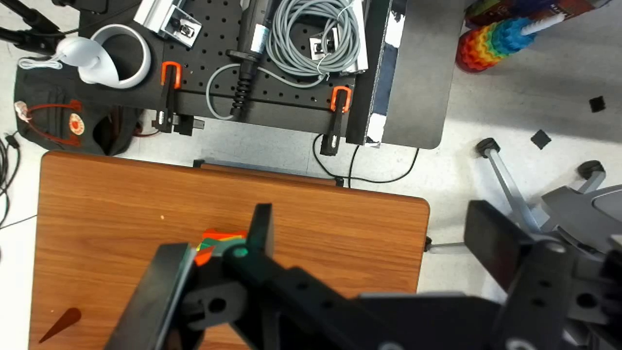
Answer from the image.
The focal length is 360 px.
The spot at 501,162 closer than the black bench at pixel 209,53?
No.
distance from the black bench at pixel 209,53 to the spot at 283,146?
81.8 centimeters.
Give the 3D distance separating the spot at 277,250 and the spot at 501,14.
104.5 centimeters.
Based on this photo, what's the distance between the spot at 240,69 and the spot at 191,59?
8.4 centimeters.
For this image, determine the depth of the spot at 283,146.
135.6 centimeters.
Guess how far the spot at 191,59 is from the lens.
54.4 centimeters.
